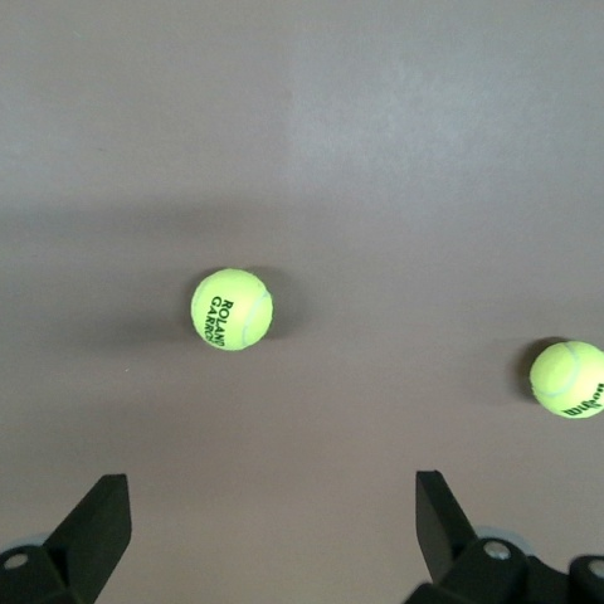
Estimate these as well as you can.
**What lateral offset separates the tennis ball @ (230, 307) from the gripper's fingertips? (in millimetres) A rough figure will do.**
Left 45 mm

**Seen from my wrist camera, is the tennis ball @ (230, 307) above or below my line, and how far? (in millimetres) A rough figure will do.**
Up 31 mm

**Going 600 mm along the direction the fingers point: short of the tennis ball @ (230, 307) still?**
No

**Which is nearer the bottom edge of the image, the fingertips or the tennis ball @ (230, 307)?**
The fingertips

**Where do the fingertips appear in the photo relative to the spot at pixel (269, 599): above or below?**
Above

